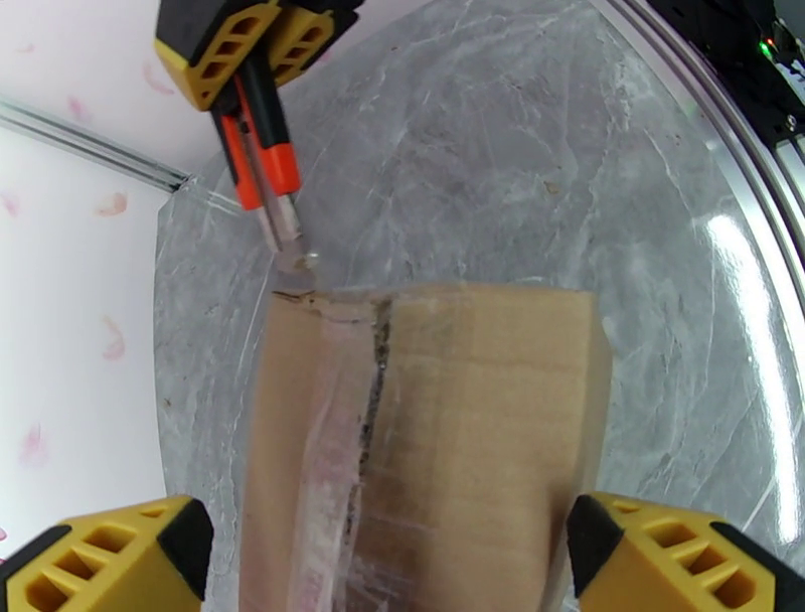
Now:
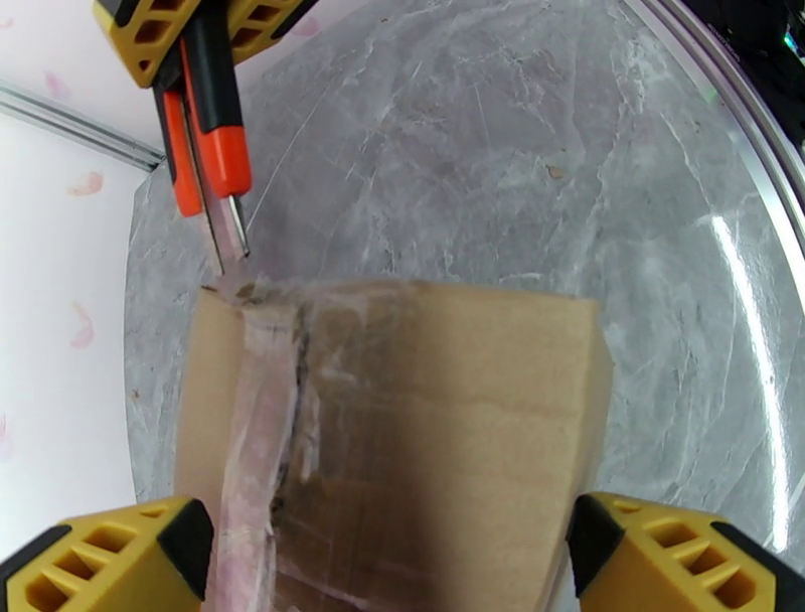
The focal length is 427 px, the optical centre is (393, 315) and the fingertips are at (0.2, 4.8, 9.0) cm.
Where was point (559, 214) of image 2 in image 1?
[557, 225]
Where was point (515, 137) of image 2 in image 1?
[517, 157]
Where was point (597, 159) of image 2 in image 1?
[588, 174]
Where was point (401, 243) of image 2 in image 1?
[420, 254]
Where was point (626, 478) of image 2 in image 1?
[624, 451]
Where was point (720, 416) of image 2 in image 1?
[705, 393]
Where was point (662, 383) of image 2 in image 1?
[651, 366]
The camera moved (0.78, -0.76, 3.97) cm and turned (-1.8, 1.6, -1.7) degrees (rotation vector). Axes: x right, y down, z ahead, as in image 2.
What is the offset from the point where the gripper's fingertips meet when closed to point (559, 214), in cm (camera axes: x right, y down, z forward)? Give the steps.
In image 1: (557, 225)
Lens distortion: small
Corrected for the turn = (557, 225) rotated by (1.8, -1.6, 1.7) degrees = (547, 217)
Parallax in x = 547 - 559 = -12 px
Pixels from centre = 547 - 393 = 154 px
Depth = (focal length * move right - pixels from centre * move ahead) / parallax = (427 * 0.78 - 154 * 3.97) / (-12) = (333.06 - 611.38) / (-12) = -278.32 / (-12) = 23.2 cm
Right of the camera: about 9.9 cm
Down from the camera: about -6.0 cm
From the fingertips = (right, down, depth) - fingertips = (9.9, -6.0, 23.2) - (0.2, 4.8, 9.0) = (9.7, -10.8, 14.2) cm
If I closed now, would that point be between the fingertips? no
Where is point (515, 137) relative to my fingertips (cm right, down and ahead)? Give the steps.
In image 1: (517, 157)
Lens distortion: small
Corrected for the turn = (517, 157) rotated by (1.8, -1.6, 1.7) degrees = (510, 146)
Parallax in y = 146 - 137 = 9 px, too small to triangulate
Depth by eye: about 26.3 cm
Right of the camera: about 8.4 cm
Down from the camera: about -12.2 cm
From the fingertips = (right, down, depth) - fingertips = (8.4, -12.2, 26.3) - (0.2, 4.8, 9.0) = (8.2, -17.0, 17.3) cm
If I closed now, would that point be between the fingertips? no
